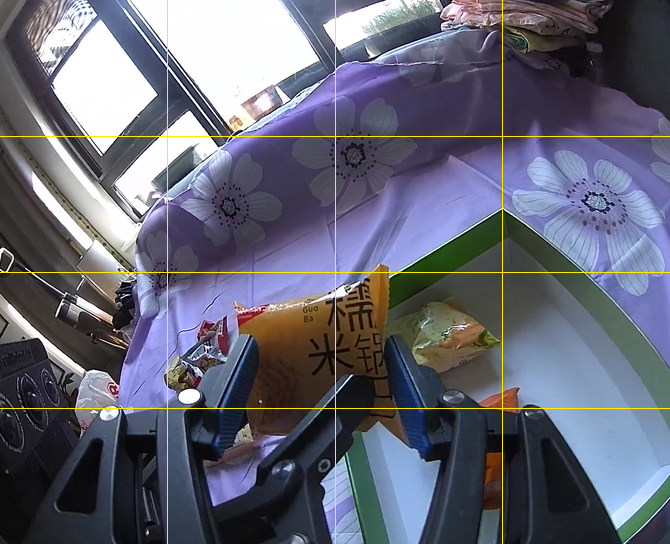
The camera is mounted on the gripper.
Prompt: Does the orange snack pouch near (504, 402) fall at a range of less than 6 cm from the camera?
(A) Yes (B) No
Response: B

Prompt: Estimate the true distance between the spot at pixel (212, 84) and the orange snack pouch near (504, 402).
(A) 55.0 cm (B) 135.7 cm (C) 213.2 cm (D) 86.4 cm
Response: B

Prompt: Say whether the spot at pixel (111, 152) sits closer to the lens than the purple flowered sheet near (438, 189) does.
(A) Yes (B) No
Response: B

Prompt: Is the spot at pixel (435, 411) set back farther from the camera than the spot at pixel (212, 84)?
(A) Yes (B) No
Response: B

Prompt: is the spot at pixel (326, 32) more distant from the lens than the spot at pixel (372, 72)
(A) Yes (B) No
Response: A

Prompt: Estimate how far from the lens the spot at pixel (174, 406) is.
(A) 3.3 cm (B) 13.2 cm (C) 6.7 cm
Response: C

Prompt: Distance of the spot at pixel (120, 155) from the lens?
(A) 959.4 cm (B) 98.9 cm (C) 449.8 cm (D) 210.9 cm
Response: B

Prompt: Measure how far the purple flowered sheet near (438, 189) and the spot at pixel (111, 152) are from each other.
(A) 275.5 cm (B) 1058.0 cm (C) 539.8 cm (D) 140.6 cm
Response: D

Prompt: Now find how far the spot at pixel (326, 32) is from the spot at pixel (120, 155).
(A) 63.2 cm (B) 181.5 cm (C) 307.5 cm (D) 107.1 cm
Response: D

